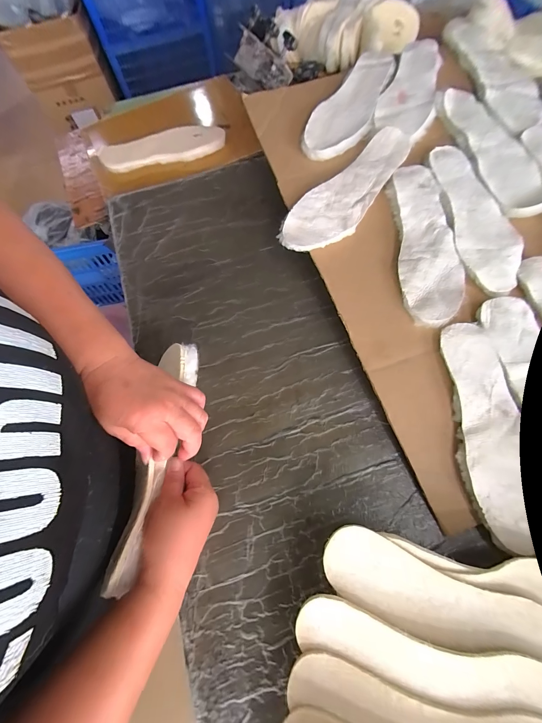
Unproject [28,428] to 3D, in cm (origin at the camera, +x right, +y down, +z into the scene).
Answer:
(-14.4, 4.0, 16.9)

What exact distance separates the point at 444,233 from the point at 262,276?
0.293 metres

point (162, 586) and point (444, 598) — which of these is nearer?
point (162, 586)

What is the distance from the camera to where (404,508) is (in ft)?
1.150

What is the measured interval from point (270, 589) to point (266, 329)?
0.337 metres

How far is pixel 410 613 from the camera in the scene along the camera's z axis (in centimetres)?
26.2

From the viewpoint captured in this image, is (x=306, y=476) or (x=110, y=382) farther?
(x=306, y=476)

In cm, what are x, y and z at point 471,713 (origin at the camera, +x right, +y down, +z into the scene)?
(16.0, 28.0, 22.7)

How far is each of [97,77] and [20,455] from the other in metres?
2.510

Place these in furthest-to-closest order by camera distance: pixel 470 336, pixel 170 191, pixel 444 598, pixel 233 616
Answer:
pixel 170 191 > pixel 470 336 > pixel 233 616 > pixel 444 598

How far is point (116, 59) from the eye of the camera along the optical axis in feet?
5.694

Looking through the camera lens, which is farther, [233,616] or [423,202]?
[423,202]

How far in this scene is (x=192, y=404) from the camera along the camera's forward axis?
1.033ft

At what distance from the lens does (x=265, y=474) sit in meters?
0.371

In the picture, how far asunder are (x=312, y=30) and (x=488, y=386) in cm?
77.3

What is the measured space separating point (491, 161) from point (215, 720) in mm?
827

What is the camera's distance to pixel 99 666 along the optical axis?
204 millimetres

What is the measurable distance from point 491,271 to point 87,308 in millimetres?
532

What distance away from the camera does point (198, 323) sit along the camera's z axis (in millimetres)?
462

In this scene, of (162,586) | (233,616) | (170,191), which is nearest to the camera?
(162,586)

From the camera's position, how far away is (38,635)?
160 mm

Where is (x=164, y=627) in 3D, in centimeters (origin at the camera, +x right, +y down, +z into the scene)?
(-8.7, 21.6, 23.2)

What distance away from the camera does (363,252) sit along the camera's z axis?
44.6cm
